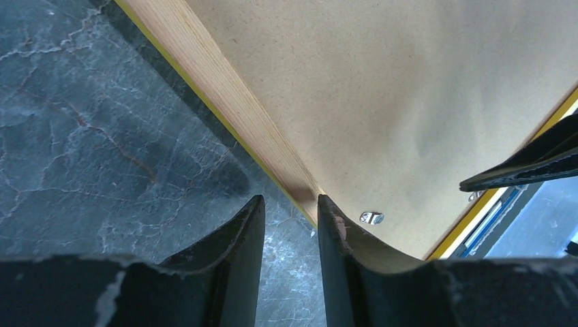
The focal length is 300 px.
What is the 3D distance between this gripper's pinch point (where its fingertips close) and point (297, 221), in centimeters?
3.6

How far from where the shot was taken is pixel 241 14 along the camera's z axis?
0.114 meters

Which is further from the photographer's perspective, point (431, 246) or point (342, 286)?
point (431, 246)

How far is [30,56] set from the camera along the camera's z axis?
9.1 centimetres

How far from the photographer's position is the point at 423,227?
24.6 cm

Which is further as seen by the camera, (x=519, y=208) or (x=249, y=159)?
(x=519, y=208)

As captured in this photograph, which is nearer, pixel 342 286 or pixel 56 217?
pixel 342 286

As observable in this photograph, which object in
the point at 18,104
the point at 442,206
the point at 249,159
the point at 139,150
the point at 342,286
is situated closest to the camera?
the point at 342,286

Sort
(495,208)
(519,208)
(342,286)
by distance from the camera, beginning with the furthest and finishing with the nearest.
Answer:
1. (519,208)
2. (495,208)
3. (342,286)

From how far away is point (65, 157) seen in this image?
0.106m

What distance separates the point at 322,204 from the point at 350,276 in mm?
65

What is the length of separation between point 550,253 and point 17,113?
788 millimetres

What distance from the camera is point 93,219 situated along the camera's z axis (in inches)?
4.66

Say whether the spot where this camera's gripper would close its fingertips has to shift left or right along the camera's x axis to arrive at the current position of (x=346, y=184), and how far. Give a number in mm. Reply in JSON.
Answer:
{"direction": "right", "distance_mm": 34}

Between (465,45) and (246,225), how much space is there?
18.2 centimetres

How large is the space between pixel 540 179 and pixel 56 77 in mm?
212

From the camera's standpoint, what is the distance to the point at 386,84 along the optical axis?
0.164 m

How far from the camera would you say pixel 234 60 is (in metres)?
0.117

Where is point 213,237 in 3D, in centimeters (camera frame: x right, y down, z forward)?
(-2.5, 2.2, 9.0)

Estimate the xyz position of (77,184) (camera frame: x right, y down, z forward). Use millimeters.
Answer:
(-82, 8, 111)

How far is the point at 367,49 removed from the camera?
0.149 m

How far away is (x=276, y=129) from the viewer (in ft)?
0.432

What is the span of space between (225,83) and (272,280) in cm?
13.1

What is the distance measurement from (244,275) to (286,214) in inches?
3.65

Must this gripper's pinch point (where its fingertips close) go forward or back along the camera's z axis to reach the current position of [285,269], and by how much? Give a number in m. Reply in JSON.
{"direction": "forward", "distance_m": 0.042}

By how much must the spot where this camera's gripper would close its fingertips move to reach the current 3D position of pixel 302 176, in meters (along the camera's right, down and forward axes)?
(0.006, -0.013, 0.000)

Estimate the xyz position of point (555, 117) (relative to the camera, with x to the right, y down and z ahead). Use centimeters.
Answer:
(26.5, -4.8, 29.5)
